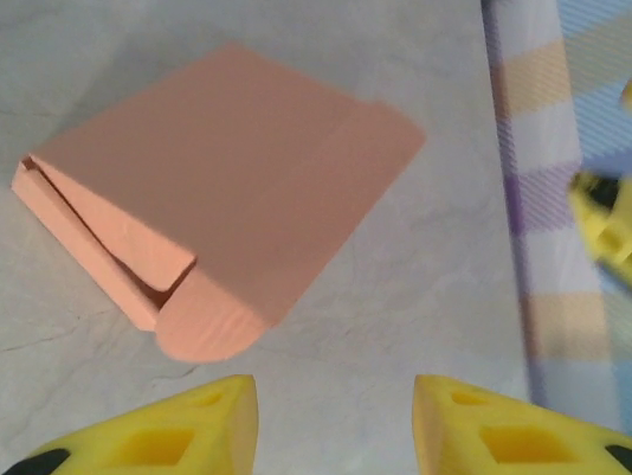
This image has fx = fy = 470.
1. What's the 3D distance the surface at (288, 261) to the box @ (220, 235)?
About 0.029 m
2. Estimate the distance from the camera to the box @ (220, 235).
About 0.191 m
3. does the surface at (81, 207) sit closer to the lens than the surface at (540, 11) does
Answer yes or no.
Yes
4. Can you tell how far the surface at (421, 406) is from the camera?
About 0.085 m
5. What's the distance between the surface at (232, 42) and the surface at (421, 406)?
About 0.324 m
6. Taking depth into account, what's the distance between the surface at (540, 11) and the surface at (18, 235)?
About 0.709 m
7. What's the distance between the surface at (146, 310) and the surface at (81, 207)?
About 0.064 m
